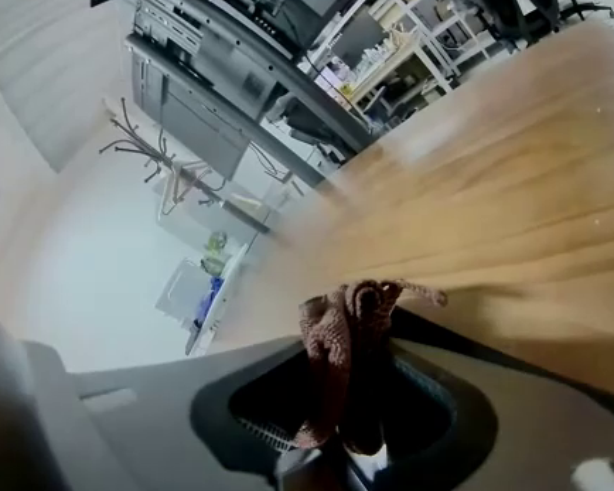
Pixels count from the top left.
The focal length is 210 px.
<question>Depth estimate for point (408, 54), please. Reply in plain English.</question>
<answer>Point (408, 54) lies at roughly 120.9 cm from the camera.</answer>
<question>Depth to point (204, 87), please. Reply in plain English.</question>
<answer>The distance from the camera to point (204, 87) is 48.9 cm.</answer>
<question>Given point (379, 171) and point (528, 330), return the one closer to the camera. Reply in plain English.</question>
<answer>Of point (379, 171) and point (528, 330), the camera is closer to point (528, 330).</answer>
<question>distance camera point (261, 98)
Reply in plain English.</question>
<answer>Point (261, 98) has a depth from the camera of 53.7 cm.</answer>
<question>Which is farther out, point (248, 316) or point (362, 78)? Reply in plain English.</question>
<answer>Between point (248, 316) and point (362, 78), the more distant from the lens is point (362, 78).</answer>
